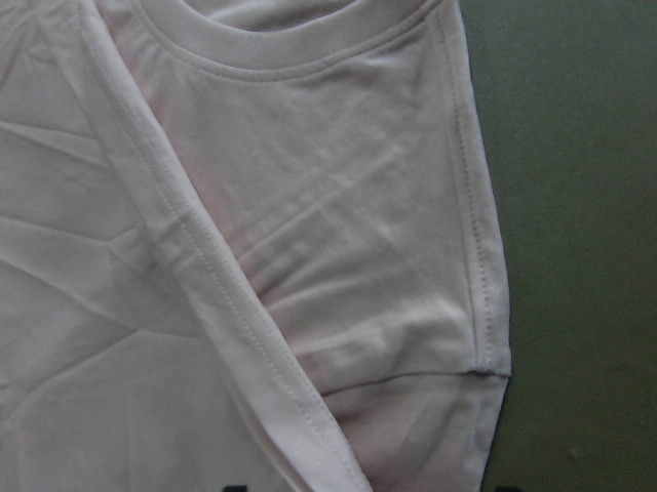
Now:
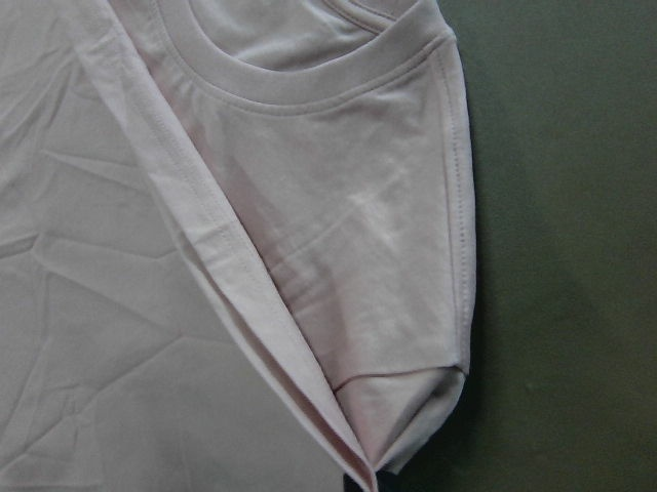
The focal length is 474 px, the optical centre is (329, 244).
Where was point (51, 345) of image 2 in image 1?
out of view
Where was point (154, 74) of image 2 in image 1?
[116, 36]
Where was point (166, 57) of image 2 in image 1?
[132, 17]
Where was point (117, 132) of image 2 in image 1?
[72, 99]
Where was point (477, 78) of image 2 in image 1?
[482, 42]
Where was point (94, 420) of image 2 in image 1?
[26, 428]
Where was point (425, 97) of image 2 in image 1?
[421, 63]
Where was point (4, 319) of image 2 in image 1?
out of view
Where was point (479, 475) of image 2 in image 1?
out of view
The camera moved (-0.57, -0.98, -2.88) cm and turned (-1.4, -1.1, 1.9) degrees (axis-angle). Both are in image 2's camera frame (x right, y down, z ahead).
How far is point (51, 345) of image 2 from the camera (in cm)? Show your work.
In image 1: out of view, so can't triangulate
Depth by eye ≈ 23.9 cm
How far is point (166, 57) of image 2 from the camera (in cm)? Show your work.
In image 1: (132, 17)
Lens distortion: small
Without the rotation = (132, 17) rotated by (1.4, 1.1, -1.9) degrees = (133, 11)
Disparity in y = 11 - 57 = -46 px
Pixels from centre = 11 - 244 = -233 px
Depth = (focal length · move down - pixels from centre · move ahead) / disparity = (474 · (-0.98) - (-233) · (-2.88)) / (-46) = (-464.52 - 671.04) / (-46) = -1135.56 / (-46) = 24.7 cm
